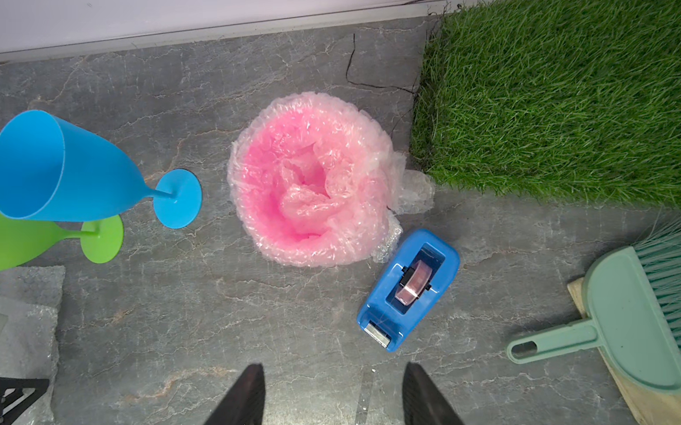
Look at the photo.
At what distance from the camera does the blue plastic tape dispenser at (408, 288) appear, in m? roughly 0.265 m
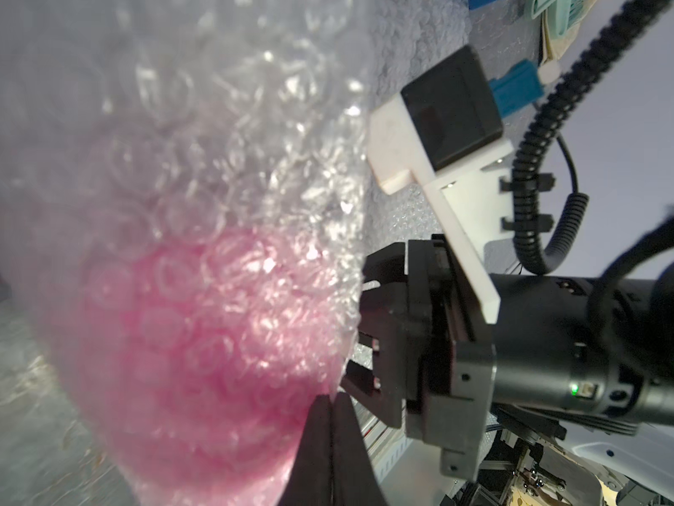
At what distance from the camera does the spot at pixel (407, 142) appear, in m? roughly 0.099 m
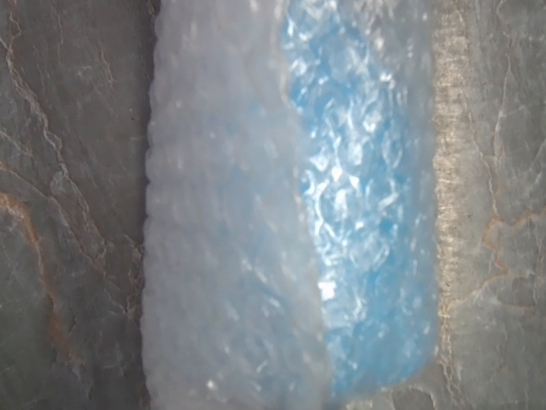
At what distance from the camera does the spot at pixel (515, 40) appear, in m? roughly 0.145 m
